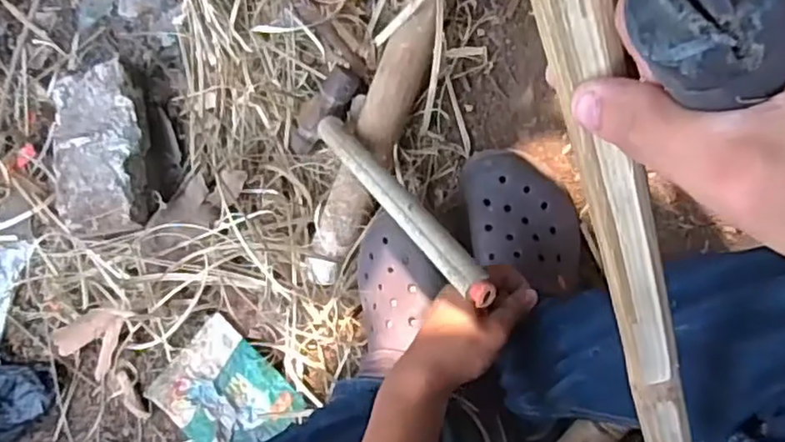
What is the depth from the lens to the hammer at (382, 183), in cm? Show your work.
Edges: (297, 119), (495, 289)
Physical span across the line of sight: about 22.6 cm
Apparent span = sqrt((495 - 297)^2 + (289 - 119)^2) = 261 px
Focal length: about 660 px
Distance = focal length * physical span / apparent span = 660 * 22.6 / 261 = 57.1 cm
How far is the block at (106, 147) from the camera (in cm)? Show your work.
Edges: (102, 61), (104, 236)
Physical span across the line of sight: about 17.5 cm
Apparent span = sqrt((104 - 102)^2 + (236 - 61)^2) = 175 px
Distance = focal length * physical span / apparent span = 660 * 17.5 / 175 = 66.0 cm
